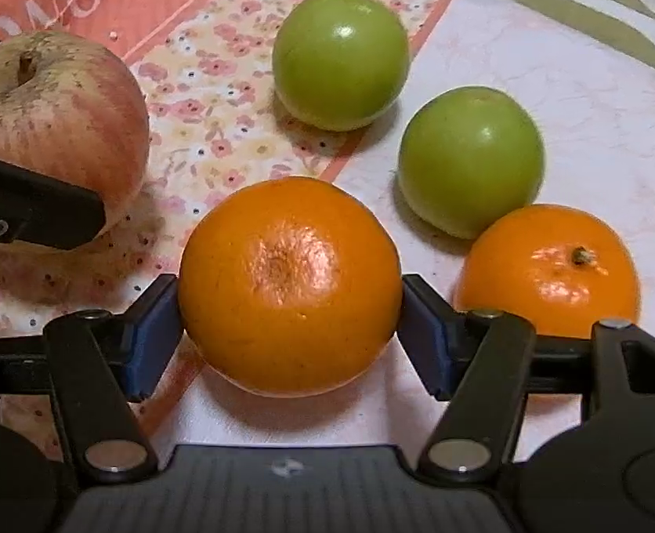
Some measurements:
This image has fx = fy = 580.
Pixel (638, 120) closer than pixel (216, 433)? Yes or no?
No.
Depth reading at pixel (298, 114) (m)?
0.218
Length of the straight line joining pixel (240, 346) and pixel (298, 114) (m)?
0.122
Could you tell me how far apart pixel (643, 117) and pixel (638, 120) really are (m)?
0.004
